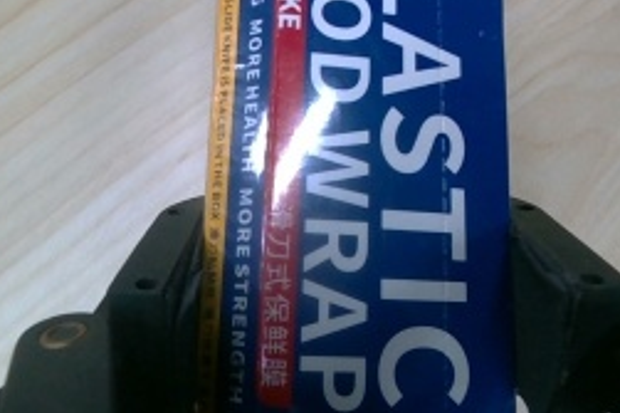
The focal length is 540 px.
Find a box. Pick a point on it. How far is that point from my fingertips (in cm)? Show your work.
Where the fingertips would meet: pixel (339, 236), depth ≈ 11.4 cm
Box: pixel (356, 404), depth ≈ 8.0 cm
Forward = object depth − fingertip depth = 8.0 − 11.4 = -3.4 cm
Right of the fingertips ≈ 0.0 cm
Down from the fingertips ≈ 2.3 cm
Distance = √(forward² + right² + down²) = √((-3.4)² + 0.0² + 2.3²) = 4.1 cm
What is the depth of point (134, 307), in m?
0.07
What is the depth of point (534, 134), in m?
0.16
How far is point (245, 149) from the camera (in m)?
0.09
